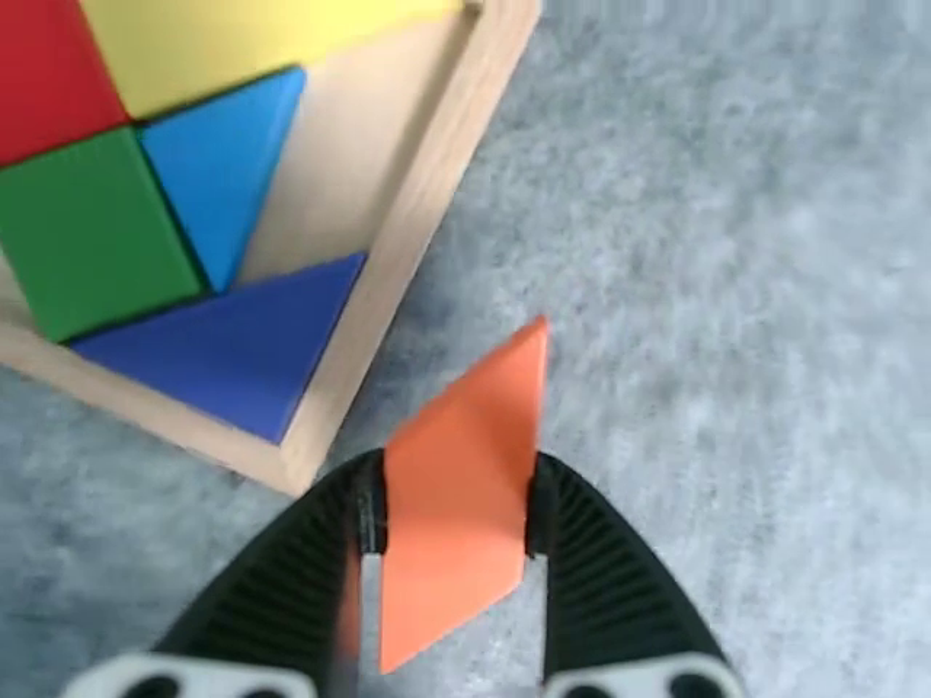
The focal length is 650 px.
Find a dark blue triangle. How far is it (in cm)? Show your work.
Location: (237, 355)
Edge pixels: (217, 297), (261, 437)
Span in the image = sqrt((261 - 217)**2 + (437 - 297)**2) = 147 px
True span ~ 3.2 cm
Distance = focal length * true span / span in the image = 650 * 3.2 / 147 = 14.1 cm
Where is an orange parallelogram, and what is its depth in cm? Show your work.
Location: (460, 461)
Edge pixels: (387, 486), (526, 502)
Span in the image = sqrt((526 - 387)**2 + (502 - 486)**2) = 140 px
True span ~ 2.5 cm
Distance = focal length * true span / span in the image = 650 * 2.5 / 140 = 11.6 cm
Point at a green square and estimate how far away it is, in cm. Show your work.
Location: (95, 253)
Edge pixels: (58, 150), (122, 322)
Span in the image = sqrt((122 - 58)**2 + (322 - 150)**2) = 184 px
True span ~ 3.6 cm
Distance = focal length * true span / span in the image = 650 * 3.6 / 184 = 12.7 cm
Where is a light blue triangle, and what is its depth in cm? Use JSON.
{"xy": [214, 151], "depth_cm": 13.0}
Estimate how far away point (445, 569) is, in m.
0.124
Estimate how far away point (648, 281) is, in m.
0.145
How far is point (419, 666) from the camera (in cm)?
16.8
